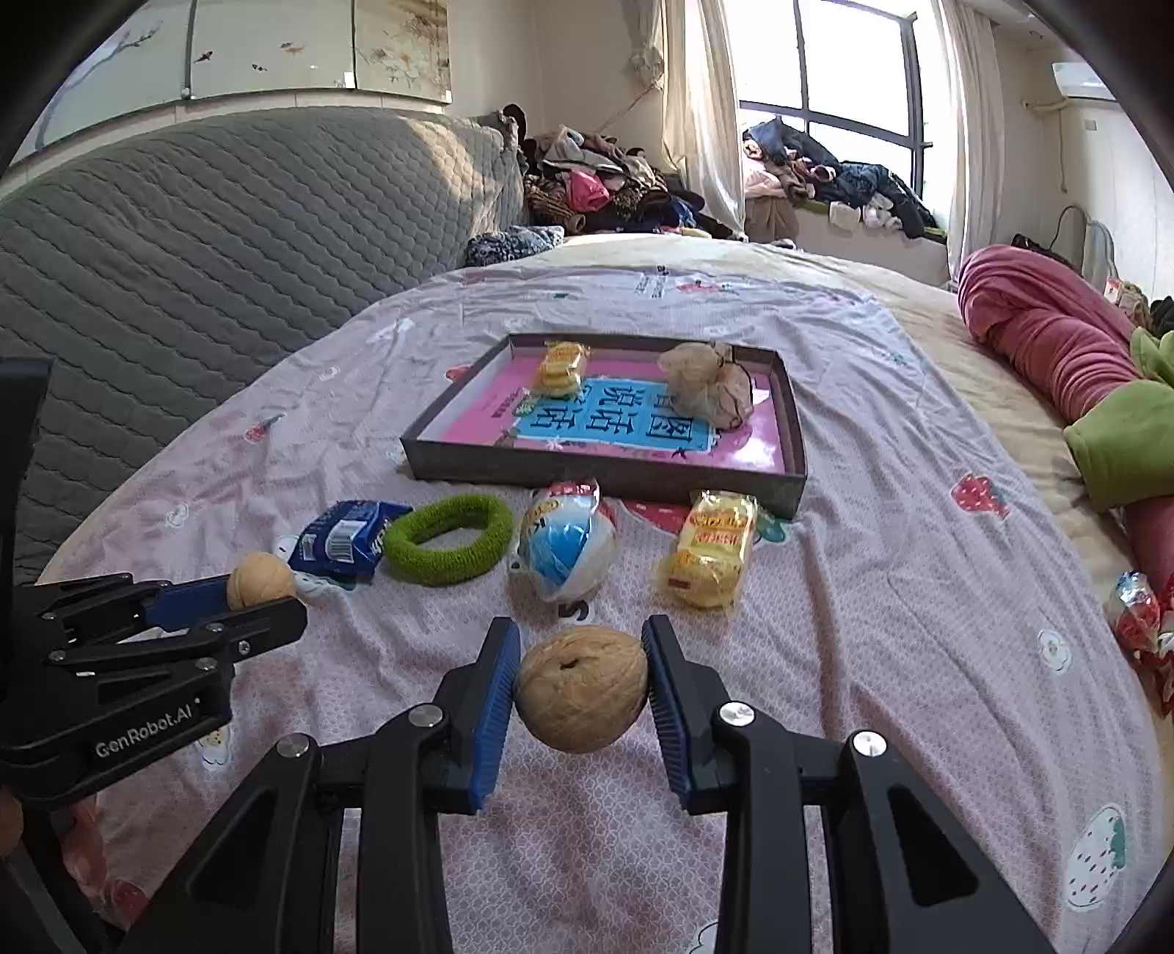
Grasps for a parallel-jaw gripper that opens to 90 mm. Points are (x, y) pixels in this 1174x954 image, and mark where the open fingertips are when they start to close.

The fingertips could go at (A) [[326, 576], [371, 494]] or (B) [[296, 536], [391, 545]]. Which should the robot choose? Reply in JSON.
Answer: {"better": "A", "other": "blocked"}

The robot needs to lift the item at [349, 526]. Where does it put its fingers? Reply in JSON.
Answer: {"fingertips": [[324, 580], [371, 492]]}

